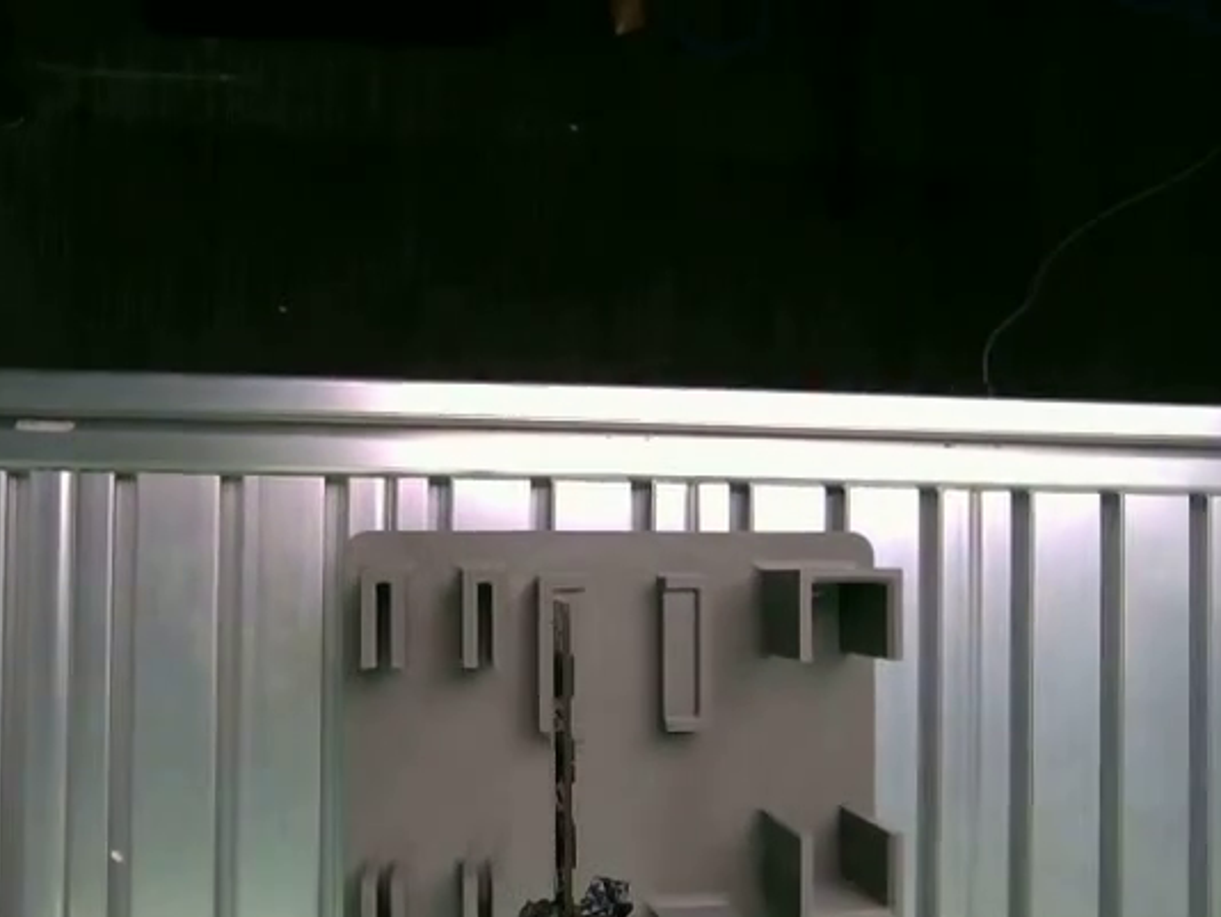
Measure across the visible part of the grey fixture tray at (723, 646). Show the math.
Physical size: about 20.5 cm
Opposite edges: (346, 777), (872, 777)
Size in pixels = 872 - 346 = 526 px
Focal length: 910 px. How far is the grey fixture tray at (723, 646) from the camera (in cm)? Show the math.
Depth = focal length * physical size / size in pixels = 910 * 20.5 / 526 = 35.5 cm
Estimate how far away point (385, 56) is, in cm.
115.0
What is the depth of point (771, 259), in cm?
119.0
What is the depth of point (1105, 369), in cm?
124.0
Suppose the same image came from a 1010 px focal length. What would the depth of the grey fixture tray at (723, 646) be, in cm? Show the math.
Depth = focal length * physical size / size in pixels = 1010 * 20.5 / 526 = 39.4 cm
